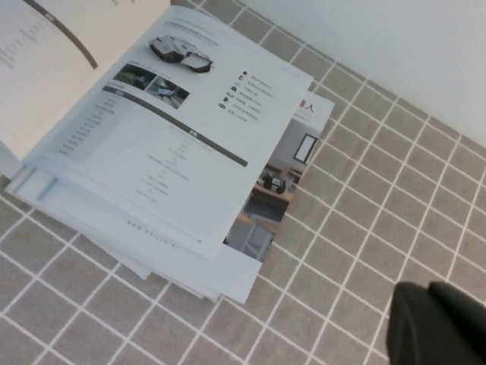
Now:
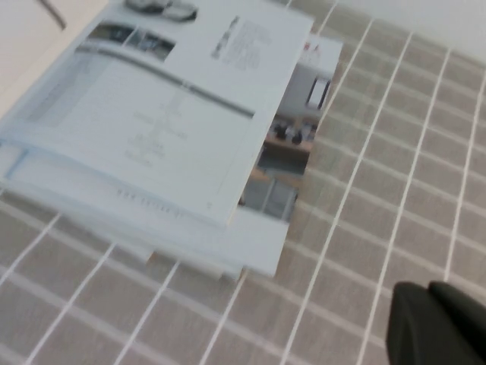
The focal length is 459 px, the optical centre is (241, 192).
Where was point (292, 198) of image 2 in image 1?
[268, 241]
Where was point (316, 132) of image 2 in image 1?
[298, 183]
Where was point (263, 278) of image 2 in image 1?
[236, 304]
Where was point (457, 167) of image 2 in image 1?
[412, 226]
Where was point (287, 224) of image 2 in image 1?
[260, 263]
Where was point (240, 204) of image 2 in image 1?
[224, 243]
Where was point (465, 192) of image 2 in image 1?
[414, 248]
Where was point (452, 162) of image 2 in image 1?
[408, 221]
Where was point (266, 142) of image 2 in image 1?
[253, 190]
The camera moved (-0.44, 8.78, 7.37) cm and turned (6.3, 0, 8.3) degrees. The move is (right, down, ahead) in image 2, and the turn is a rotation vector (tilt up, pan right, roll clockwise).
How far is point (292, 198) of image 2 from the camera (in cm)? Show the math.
Same point in image 1: (268, 241)
Lens distortion: small
Without the rotation = (268, 241) rotated by (-6.3, 0, -8.3) degrees = (279, 288)
Disparity in y = 288 − 198 = 90 px
Pixels from centre = 288 − 192 = 96 px
Depth = (focal length × move down − pixels from centre × move ahead) ÷ disparity = (459 × 8.78 − 96 × 7.37) ÷ 90 = (4030.02 − 707.52) ÷ 90 = 3322.5 ÷ 90 = 36.9 cm
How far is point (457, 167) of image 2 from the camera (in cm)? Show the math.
Same point in image 1: (412, 226)
Lens distortion: small
Without the rotation = (412, 226) rotated by (-6.3, 0, -8.3) degrees = (421, 252)
Disparity in y = 252 − 167 = 85 px
Pixels from centre = 252 − 192 = 60 px
Depth = (focal length × move down − pixels from centre × move ahead) ÷ disparity = (459 × 8.78 − 60 × 7.37) ÷ 85 = (4030.02 − 442.2) ÷ 85 = 3587.82 ÷ 85 = 42.2 cm
